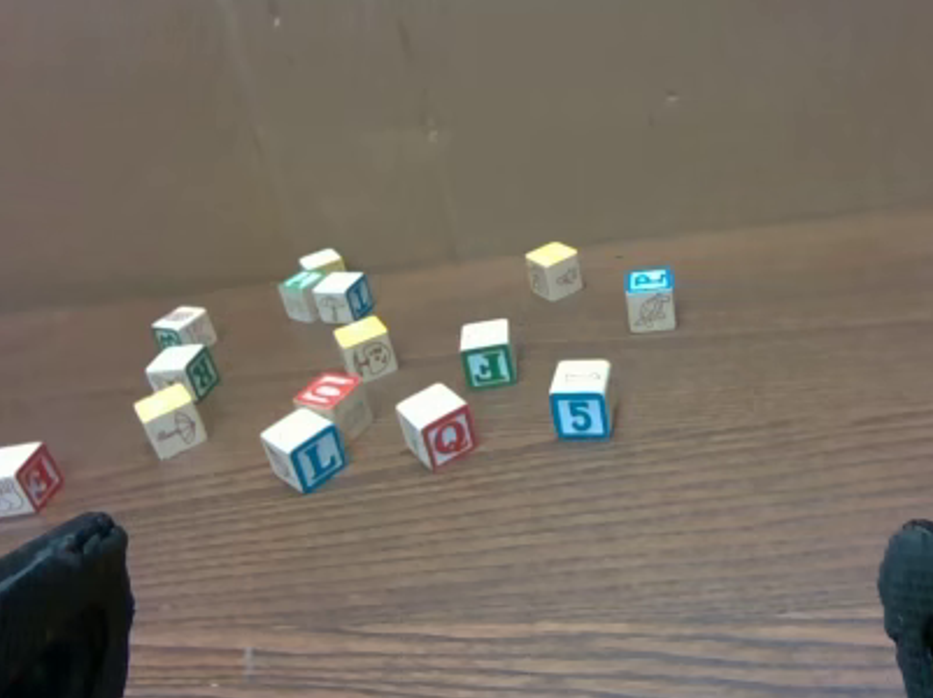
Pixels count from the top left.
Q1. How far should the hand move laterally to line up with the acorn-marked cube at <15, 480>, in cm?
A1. 28.8 centimeters to the left, roughly.

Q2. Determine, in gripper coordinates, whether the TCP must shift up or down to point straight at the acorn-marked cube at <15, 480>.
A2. It's down.

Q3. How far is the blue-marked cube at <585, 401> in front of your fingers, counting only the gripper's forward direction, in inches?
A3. 10.3 inches.

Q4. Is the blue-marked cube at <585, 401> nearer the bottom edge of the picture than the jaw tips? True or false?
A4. False.

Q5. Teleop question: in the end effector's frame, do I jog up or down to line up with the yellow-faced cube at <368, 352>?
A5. It's down.

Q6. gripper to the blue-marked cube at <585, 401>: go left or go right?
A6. Looks like right.

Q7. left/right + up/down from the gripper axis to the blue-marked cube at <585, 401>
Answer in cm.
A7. It's 3.0 centimeters to the right and 14.9 centimeters down in the gripper's frame.

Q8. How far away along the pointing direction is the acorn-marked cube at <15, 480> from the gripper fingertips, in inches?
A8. Roughly 10.3 inches.

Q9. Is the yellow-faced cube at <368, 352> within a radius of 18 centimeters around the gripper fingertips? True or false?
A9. false

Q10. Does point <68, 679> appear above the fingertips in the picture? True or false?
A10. False.

